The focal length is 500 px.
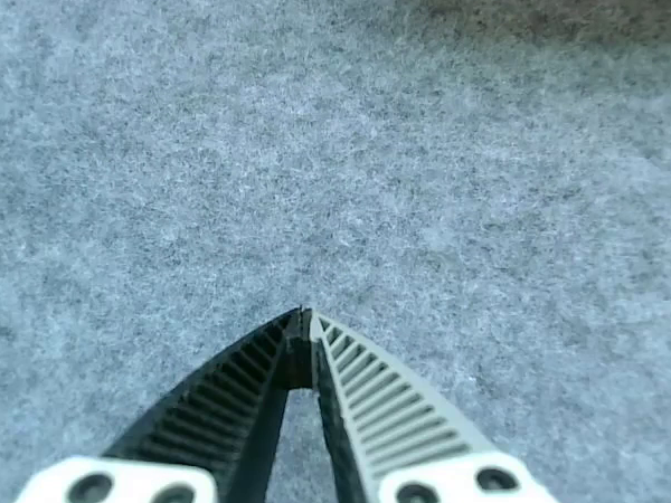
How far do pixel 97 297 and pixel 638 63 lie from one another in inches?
6.45

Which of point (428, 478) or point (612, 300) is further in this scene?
point (612, 300)

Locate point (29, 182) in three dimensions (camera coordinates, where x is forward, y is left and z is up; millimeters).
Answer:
(145, 88, 20)

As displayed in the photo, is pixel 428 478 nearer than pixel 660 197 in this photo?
Yes

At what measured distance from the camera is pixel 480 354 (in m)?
0.135

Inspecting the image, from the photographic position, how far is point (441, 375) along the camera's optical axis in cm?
13.5

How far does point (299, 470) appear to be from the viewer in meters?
0.133

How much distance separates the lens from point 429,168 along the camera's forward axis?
0.462 feet

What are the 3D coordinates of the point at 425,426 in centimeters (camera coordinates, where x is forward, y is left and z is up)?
(8.9, -1.6, -3.1)

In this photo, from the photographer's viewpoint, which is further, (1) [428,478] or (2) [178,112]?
(2) [178,112]

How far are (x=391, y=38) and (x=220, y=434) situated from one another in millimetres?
115

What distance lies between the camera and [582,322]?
0.134m

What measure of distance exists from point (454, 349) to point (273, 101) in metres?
0.086

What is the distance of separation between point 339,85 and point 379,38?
18mm

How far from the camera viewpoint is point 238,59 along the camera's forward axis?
0.147 metres

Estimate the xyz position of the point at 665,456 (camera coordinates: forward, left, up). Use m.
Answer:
(0.130, -0.084, -0.052)

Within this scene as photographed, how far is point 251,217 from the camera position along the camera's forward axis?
0.464 feet

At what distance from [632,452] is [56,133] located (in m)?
0.179

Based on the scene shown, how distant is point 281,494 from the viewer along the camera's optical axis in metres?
0.133

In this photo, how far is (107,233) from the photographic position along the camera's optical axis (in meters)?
0.142

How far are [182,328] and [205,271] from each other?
0.017m
